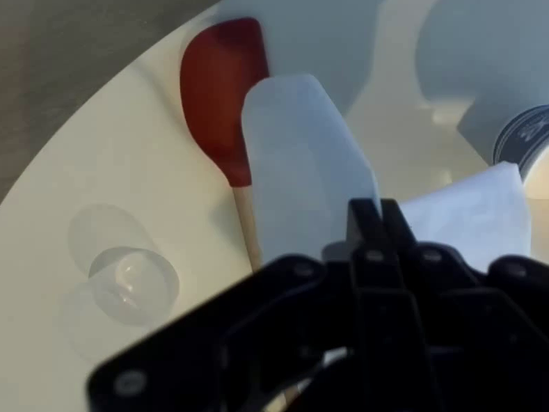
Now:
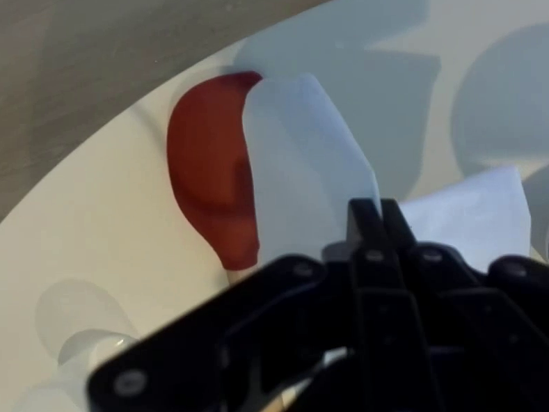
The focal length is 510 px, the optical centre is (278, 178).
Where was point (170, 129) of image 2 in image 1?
[181, 73]
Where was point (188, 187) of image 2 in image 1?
[198, 118]
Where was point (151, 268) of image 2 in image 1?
[167, 191]
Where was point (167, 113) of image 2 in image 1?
[177, 56]
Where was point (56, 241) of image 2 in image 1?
[84, 172]
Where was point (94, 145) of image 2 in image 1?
[114, 86]
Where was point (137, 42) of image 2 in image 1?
[125, 3]
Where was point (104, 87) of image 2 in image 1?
[95, 48]
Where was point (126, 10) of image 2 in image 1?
out of view
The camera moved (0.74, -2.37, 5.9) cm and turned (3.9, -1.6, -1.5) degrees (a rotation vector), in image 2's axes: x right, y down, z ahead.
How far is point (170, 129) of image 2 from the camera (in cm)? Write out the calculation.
Match in image 1: (181, 73)
Lens distortion: small
Without the rotation = (181, 73) rotated by (-3.9, 1.6, 1.5) degrees = (199, 107)
Shift in x = 199 − 170 = 29 px
Pixels from centre = 199 − 278 = -79 px
Depth = (focal length × move right − pixels from centre × move ahead) ÷ shift = (510 × 0.74 − (-79) × 5.9) ÷ 29 = (377.4 − (-466.1)) ÷ 29 = 843.5 ÷ 29 = 29.1 cm
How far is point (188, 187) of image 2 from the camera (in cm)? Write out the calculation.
Match in image 1: (198, 118)
Lens distortion: small
Without the rotation = (198, 118) rotated by (-3.9, 1.6, 1.5) degrees = (214, 151)
Shift in y = 151 − 187 = -36 px
Pixels from centre = 151 − 178 = -27 px
Depth = (focal length × move down − pixels from centre × move ahead) ÷ shift = (510 × (-2.37) − (-27) × 5.9) ÷ (-36) = (-1208.7 − (-159.3)) ÷ (-36) = -1049.4 ÷ (-36) = 29.2 cm
